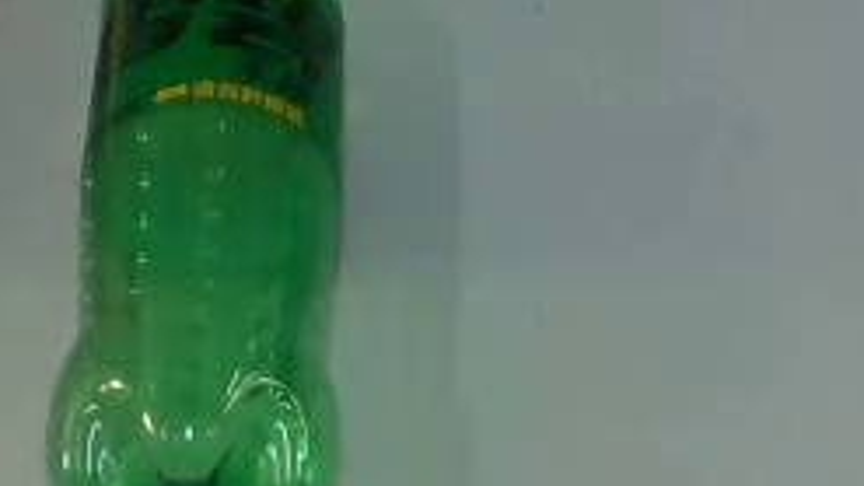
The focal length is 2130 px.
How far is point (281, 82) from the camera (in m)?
0.49
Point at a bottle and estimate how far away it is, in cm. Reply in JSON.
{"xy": [190, 435], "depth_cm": 44.0}
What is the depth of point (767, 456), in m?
0.49
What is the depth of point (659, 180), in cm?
54.5
